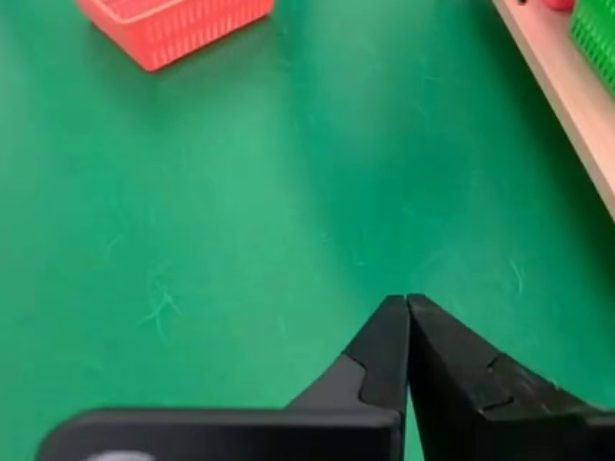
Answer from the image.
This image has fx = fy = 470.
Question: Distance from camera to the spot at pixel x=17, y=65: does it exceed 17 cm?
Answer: yes

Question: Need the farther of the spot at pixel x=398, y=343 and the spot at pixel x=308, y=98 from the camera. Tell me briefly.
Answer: the spot at pixel x=308, y=98

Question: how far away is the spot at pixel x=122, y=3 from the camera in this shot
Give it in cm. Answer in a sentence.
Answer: The spot at pixel x=122, y=3 sits about 41.2 cm away.

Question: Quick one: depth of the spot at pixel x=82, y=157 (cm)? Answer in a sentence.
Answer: It's roughly 33.5 cm from the lens.

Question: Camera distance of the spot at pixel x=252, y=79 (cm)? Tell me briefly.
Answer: 37.8 cm from the camera.

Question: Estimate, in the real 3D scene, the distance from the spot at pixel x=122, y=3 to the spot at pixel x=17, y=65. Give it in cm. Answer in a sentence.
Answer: That's roughly 9.9 cm.

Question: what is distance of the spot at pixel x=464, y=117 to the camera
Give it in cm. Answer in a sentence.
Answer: I'd estimate 36.5 cm.

